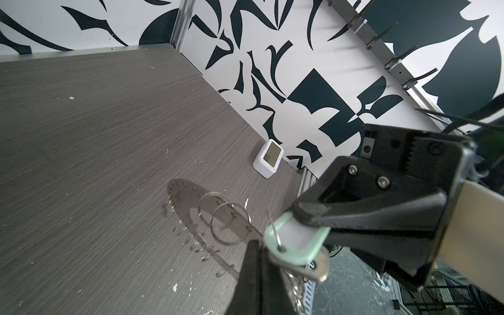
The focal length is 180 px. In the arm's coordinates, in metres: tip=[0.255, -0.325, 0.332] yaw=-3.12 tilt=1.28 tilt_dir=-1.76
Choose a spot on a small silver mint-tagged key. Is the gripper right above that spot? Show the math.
Small silver mint-tagged key: pixel (297, 253)
Spot straight below the gripper: (256, 252)
Gap right in the picture: about 0.006 m
Gap up in the picture: about -0.005 m
Picture right, in the arm's axes = (cos(yaw), sin(yaw)) = (cos(-3.12), sin(-3.12)) = (-1.000, -0.022)
Picture up, in the arm's axes = (-sin(yaw), cos(yaw)) = (0.022, -1.000)
Move = gap right * picture right + gap up * picture up = 0.006 * (-1.000, -0.022) + (-0.005) * (0.022, -1.000) = (-0.006, 0.005) m
Target = tip + move = (0.255, -0.325) + (-0.006, 0.005) = (0.249, -0.320) m
Distance to move = sqrt((-0.006)^2 + 0.005^2) = 0.008 m
Lined up (within 0.02 m)? 0.008 < 0.02, so yes
